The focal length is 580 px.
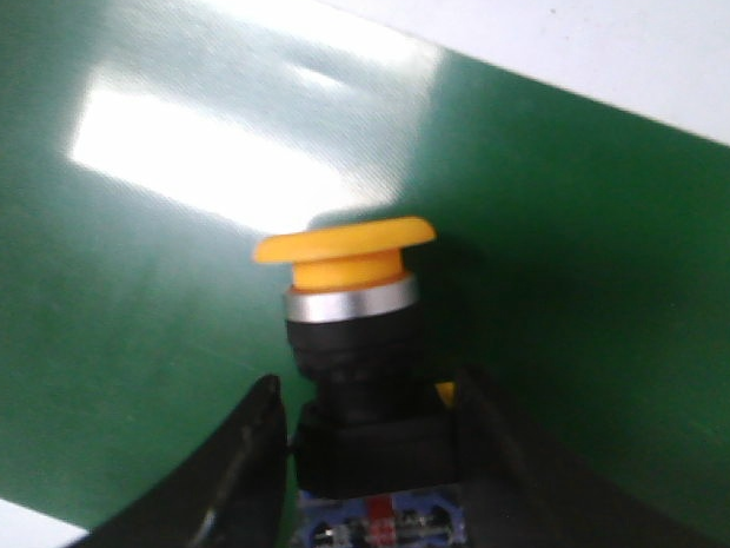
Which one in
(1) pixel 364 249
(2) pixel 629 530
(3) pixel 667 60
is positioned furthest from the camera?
(3) pixel 667 60

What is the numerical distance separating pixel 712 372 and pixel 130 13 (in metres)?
0.18

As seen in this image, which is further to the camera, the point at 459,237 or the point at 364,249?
the point at 459,237

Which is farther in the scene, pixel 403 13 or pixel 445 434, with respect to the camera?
pixel 403 13

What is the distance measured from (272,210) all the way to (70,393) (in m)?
0.07

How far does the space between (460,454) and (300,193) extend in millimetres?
79

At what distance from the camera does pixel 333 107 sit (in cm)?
15.2

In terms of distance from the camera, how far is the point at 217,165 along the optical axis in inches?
6.03

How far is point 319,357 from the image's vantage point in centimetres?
10.9

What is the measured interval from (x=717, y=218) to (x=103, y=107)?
16.4 cm

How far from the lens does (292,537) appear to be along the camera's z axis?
109 millimetres

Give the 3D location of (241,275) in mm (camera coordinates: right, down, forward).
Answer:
(-33, 0, 155)

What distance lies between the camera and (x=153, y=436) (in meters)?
0.16

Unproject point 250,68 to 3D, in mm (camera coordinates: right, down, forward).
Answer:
(-30, -54, 151)

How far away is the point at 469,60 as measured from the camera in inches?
5.90

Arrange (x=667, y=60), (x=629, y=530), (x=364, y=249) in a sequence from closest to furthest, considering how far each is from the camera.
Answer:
(x=629, y=530)
(x=364, y=249)
(x=667, y=60)

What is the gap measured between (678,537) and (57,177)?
0.514 feet

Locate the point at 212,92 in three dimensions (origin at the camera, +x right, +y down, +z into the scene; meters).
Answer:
(-0.040, -0.048, 0.152)

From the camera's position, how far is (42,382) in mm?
158

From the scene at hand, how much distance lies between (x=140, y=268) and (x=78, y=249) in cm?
1.7

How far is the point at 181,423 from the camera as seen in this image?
0.16m

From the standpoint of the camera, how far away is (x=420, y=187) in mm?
153

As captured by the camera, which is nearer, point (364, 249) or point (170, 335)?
point (364, 249)
